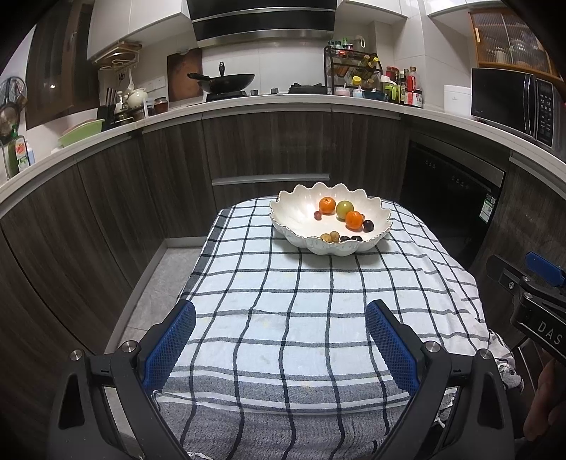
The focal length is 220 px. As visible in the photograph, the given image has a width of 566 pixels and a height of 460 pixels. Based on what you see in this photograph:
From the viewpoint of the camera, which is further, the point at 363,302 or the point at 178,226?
the point at 178,226

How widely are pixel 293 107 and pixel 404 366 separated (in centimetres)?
99.3

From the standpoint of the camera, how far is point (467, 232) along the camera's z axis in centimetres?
54.3

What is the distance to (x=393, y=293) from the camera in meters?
0.349

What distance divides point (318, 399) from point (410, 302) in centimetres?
23.0

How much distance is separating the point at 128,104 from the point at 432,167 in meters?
1.830

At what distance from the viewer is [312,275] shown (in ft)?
1.323

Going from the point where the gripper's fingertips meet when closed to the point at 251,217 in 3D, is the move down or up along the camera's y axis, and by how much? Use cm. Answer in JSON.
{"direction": "up", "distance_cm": 9.8}

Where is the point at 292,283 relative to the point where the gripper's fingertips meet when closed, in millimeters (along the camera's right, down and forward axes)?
(21, 43, 259)

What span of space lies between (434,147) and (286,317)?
86.7cm

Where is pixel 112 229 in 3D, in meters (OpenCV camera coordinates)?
(-0.728, -0.049, 0.737)

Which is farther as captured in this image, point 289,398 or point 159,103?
point 159,103

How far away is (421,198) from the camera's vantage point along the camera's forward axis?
32.73 inches

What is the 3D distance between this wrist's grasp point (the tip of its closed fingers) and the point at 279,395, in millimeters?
182

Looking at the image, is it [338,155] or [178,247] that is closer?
[338,155]

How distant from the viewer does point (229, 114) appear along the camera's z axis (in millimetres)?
837

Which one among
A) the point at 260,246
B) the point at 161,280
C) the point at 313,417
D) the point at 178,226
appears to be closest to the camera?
the point at 313,417

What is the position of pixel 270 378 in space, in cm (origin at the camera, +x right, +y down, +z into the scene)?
(-1.3, 17.8, 24.2)

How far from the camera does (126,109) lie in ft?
3.393

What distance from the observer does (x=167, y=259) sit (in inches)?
47.05

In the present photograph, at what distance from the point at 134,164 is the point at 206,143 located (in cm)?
39.6

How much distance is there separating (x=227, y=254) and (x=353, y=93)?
1156 mm

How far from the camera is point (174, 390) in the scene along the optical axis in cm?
22.0

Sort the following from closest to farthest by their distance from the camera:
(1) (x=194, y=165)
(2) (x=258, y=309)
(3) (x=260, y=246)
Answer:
(2) (x=258, y=309)
(3) (x=260, y=246)
(1) (x=194, y=165)

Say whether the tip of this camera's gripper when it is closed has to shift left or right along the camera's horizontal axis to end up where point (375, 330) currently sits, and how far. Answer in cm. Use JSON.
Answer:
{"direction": "right", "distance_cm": 4.8}

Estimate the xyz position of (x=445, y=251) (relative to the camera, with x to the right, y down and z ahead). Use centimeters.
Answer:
(40.6, 2.6, 42.3)

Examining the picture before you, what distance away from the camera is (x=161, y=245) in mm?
1189
